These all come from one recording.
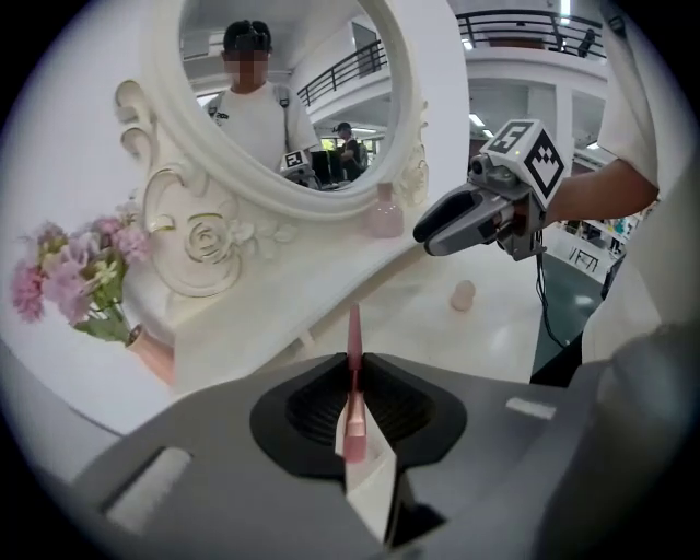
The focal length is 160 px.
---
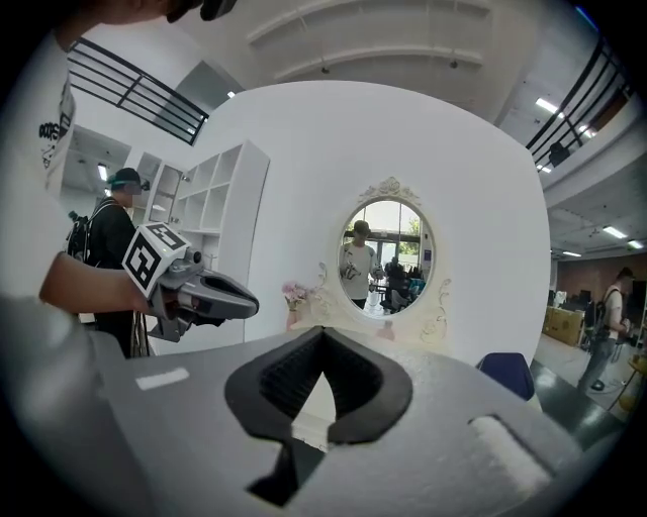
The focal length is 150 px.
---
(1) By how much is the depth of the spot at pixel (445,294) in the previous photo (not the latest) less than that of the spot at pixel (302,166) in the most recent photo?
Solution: 56.6 cm.
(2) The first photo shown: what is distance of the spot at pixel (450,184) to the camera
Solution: 63.4 cm.
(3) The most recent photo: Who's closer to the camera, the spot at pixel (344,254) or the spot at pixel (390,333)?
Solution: The spot at pixel (390,333).
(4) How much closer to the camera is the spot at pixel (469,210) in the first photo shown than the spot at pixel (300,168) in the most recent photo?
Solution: 72.8 cm.
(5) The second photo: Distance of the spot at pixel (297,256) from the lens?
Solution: 84.6 cm.
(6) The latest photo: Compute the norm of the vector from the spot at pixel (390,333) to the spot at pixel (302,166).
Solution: 102.2 cm.
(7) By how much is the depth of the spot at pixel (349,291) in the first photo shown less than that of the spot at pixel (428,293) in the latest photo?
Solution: 34.1 cm.
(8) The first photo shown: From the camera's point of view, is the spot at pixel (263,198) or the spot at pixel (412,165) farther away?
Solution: The spot at pixel (412,165).
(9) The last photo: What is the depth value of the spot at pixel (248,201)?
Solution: 90.7 cm.
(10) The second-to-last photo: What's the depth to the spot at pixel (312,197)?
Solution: 23.9 cm.
